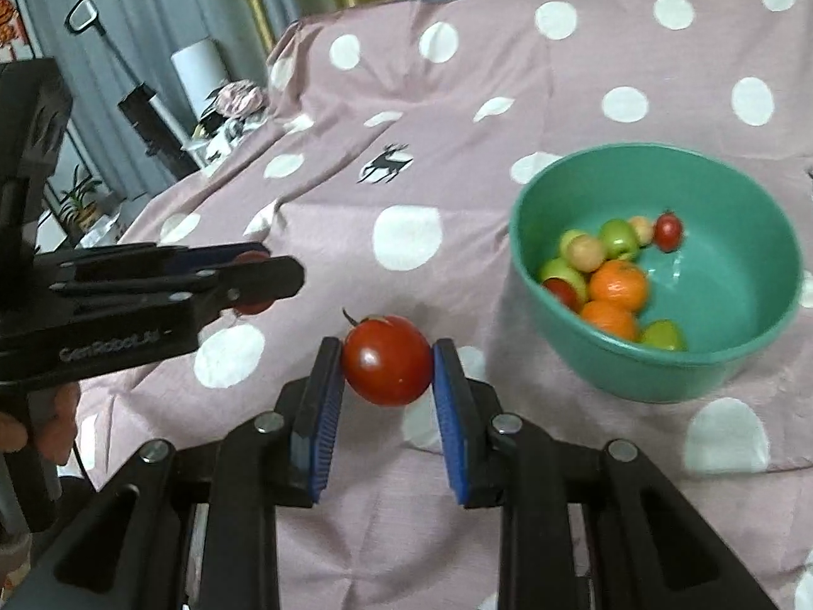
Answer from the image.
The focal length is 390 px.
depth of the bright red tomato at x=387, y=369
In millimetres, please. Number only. 106
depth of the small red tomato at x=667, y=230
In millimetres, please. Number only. 255
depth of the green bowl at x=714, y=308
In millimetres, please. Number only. 209
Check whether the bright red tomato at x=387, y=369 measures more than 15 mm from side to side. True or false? true
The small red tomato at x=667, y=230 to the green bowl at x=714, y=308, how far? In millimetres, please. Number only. 77
